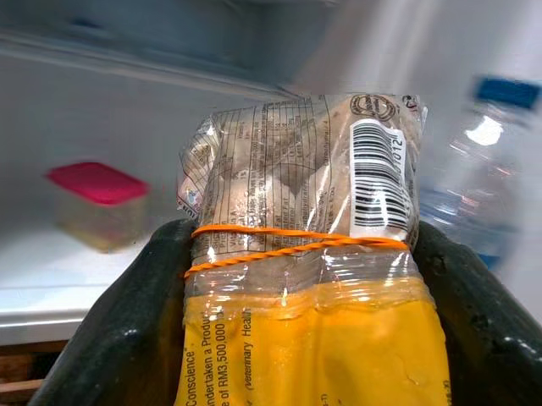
The z-distance from the camera to the surface at (235,272) is 6.7 centimeters.
The surface at (374,112) has a depth from the camera of 8.1 centimeters.
The surface at (43,271) appears at a camera distance of 33.5 centimeters.
The surface at (374,112) and the surface at (418,258) sit about 3.5 centimeters from each other.
Comparing the surface at (113,189) with the surface at (418,258), the object at greater depth is the surface at (113,189).
The photo places the surface at (212,302) at a depth of 6.4 centimeters.
